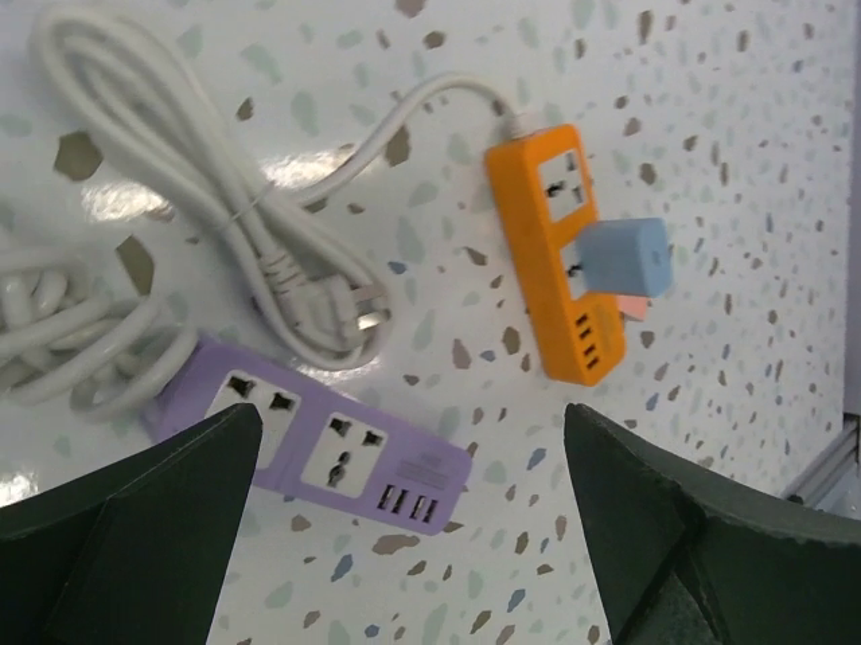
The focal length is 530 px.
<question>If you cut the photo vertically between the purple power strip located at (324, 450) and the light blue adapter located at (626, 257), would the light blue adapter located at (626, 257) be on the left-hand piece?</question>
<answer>no</answer>
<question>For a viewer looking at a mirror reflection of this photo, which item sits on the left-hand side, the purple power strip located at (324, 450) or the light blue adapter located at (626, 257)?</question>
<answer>the light blue adapter</answer>
